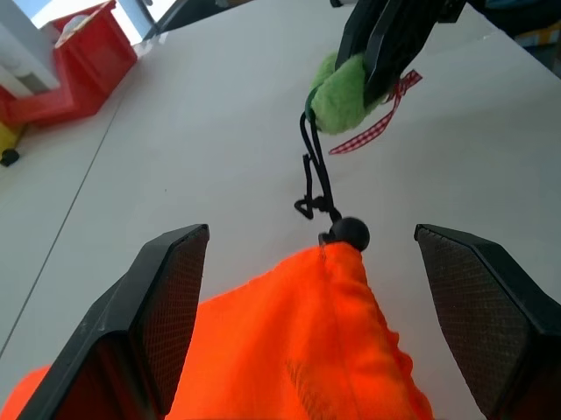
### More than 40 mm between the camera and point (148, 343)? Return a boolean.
True

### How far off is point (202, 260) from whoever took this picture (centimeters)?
9.9 cm

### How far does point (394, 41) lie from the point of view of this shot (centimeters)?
14.4 cm

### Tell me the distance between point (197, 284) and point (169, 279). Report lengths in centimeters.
2.2 cm

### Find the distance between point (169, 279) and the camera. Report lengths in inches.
2.8 in

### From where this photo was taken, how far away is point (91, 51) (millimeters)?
424 mm

